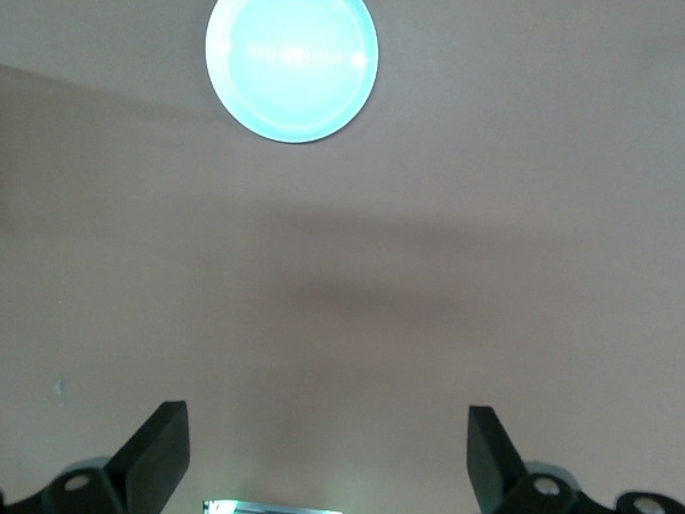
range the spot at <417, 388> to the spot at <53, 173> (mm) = 520
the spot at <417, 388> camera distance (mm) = 628
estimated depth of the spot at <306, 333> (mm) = 613
